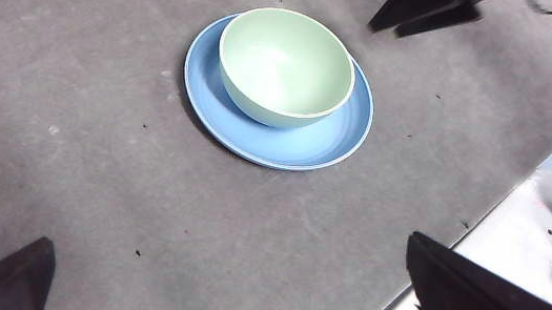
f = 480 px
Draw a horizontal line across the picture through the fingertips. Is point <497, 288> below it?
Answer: Yes
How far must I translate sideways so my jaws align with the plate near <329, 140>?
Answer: Right by 9.7 centimeters
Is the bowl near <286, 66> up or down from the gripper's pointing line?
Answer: Down
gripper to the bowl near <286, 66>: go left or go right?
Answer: Right
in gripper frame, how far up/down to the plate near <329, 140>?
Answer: Down by 10.4 centimeters
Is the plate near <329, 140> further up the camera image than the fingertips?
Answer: Yes
